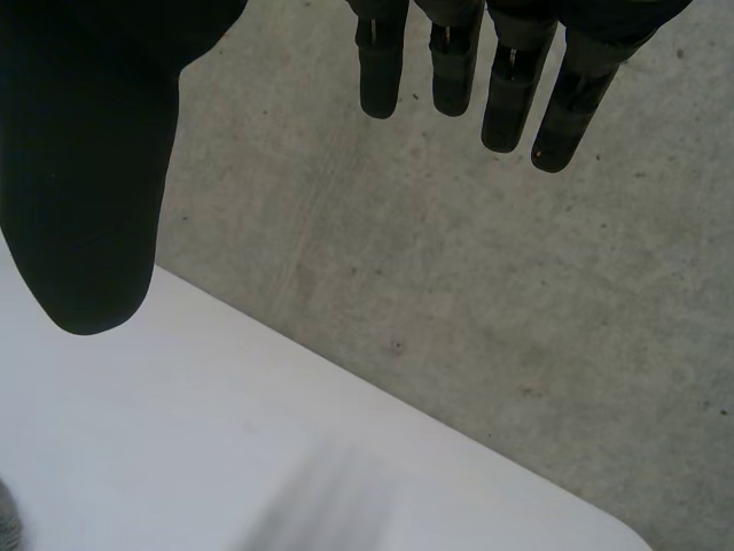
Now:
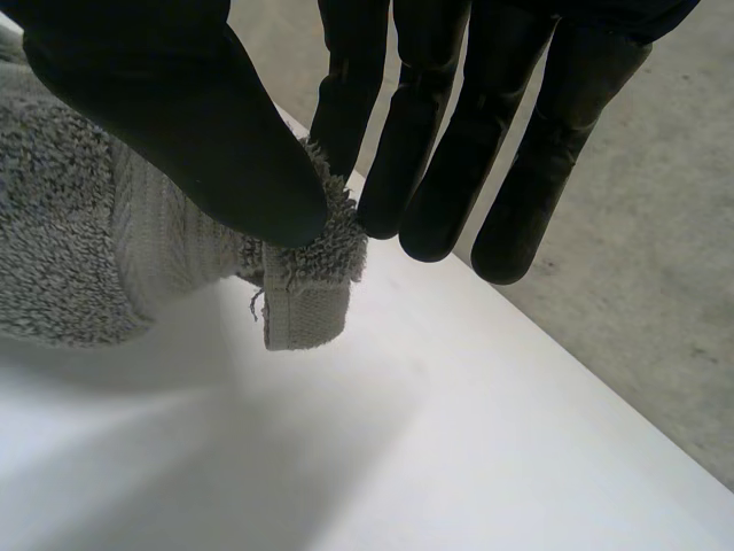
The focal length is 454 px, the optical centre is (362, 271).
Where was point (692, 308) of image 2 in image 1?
[512, 357]
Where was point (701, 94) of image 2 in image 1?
[470, 190]
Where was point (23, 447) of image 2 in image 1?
out of view
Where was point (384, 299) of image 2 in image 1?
[241, 447]
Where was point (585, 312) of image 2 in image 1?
[436, 379]
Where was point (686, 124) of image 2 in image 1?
[466, 214]
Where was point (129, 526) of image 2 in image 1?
out of view
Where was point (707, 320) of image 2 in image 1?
[525, 365]
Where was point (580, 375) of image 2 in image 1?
[442, 439]
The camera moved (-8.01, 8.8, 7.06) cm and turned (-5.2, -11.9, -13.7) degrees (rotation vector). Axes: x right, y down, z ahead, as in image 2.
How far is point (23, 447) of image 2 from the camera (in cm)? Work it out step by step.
Match in image 1: out of view, so can't triangulate
Estimated depth ≈ 16.5 cm
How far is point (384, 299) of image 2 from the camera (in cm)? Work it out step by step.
Match in image 1: (241, 447)
Lens distortion: small
Corrected for the turn = (241, 447) rotated by (5.2, 11.9, 13.7) degrees = (309, 375)
Shift in y = 375 - 299 = 76 px
Pixels from centre = 375 - 271 = 104 px
Depth = (focal length * move down - pixels from centre * move ahead) / shift = (454 * 8.8 - 104 * 7.06) / 76 = (3995.2 - 734.24) / 76 = 3260.96 / 76 = 42.9 cm
